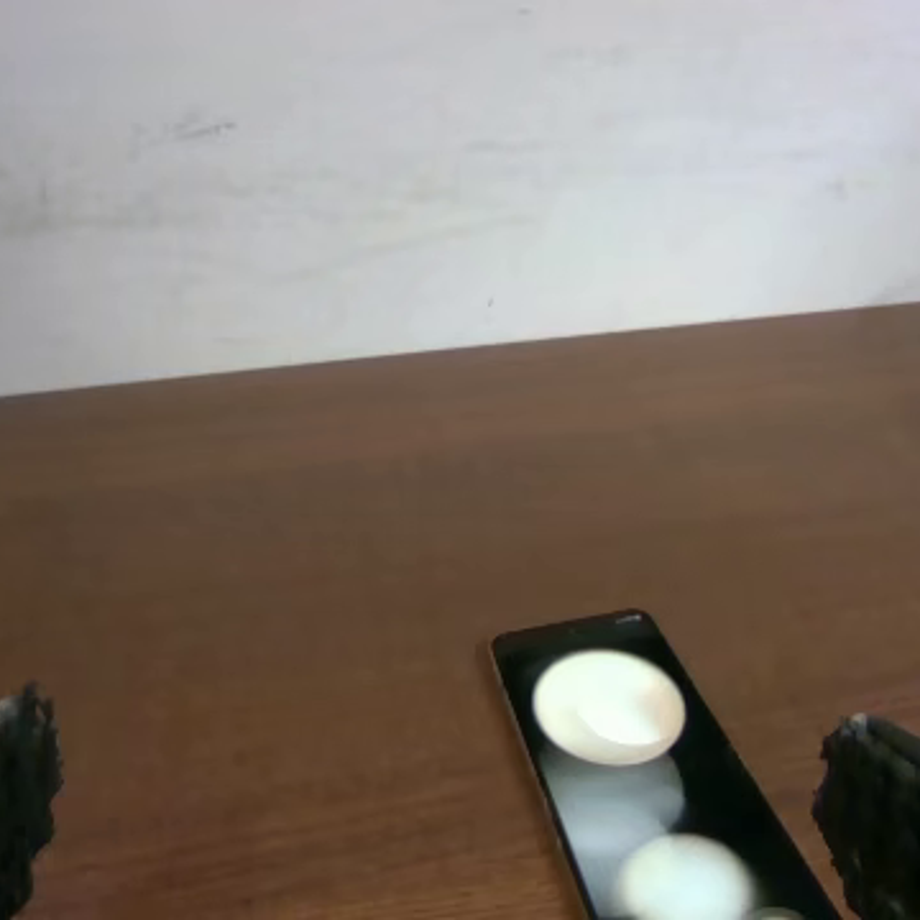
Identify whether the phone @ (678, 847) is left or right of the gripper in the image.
Right

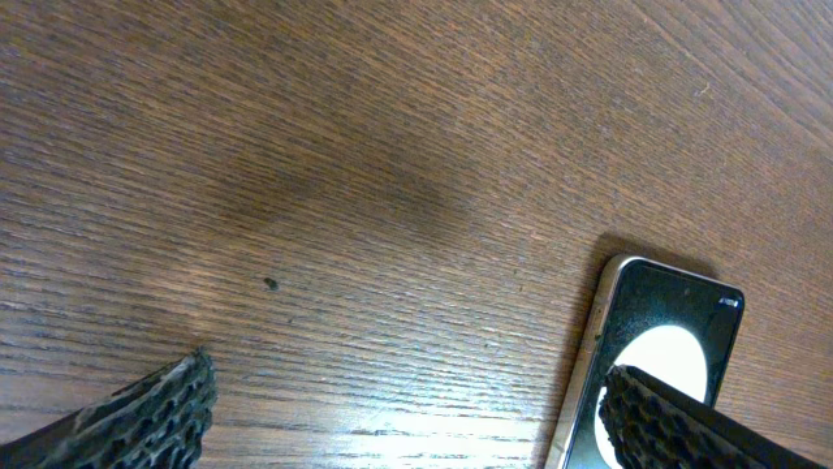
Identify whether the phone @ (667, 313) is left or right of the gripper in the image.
Right

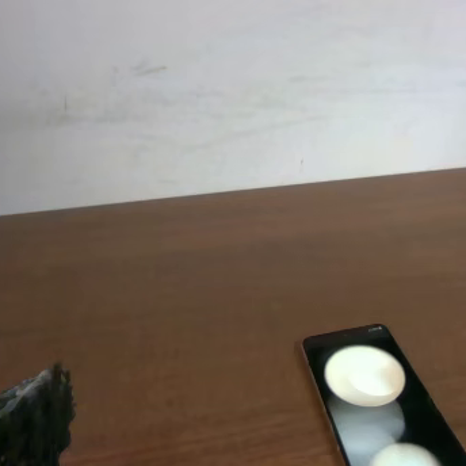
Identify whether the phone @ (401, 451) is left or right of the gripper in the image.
Right

